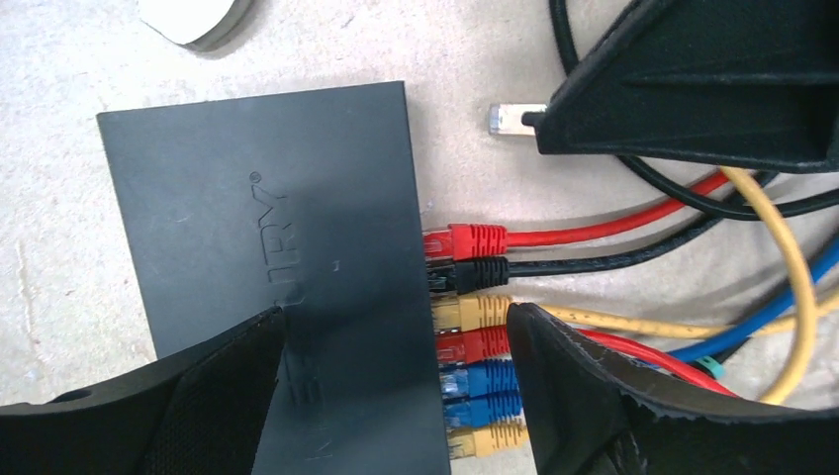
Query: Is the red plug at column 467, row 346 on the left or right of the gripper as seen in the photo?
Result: Right, as far as I can tell.
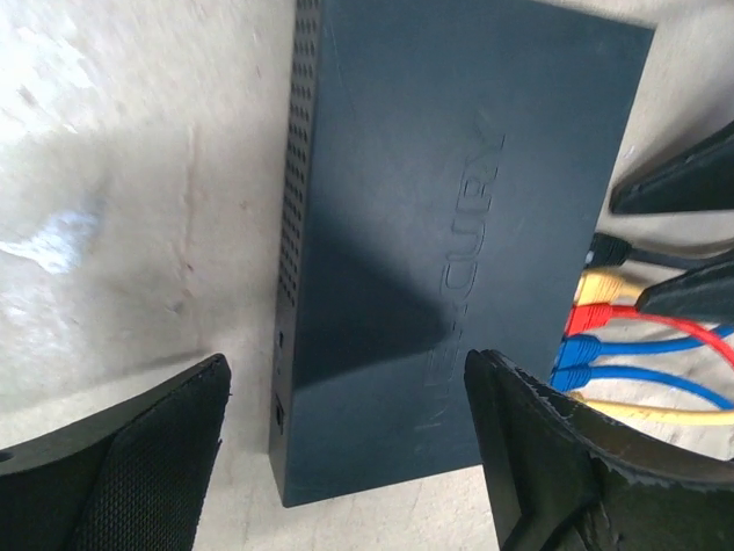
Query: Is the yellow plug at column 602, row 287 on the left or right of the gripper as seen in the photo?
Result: Right, as far as I can tell.
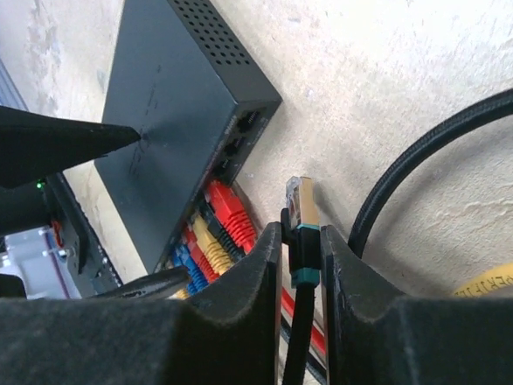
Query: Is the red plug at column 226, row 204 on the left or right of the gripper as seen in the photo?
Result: Left, as far as I can tell.
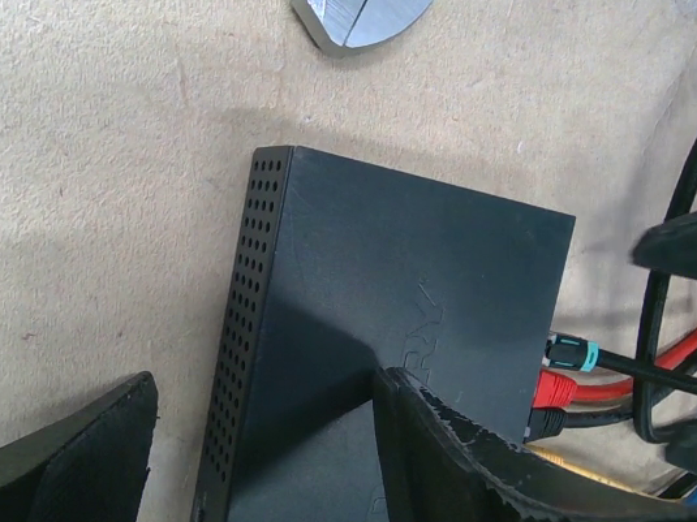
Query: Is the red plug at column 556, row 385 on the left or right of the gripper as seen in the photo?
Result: Right, as far as I can tell.
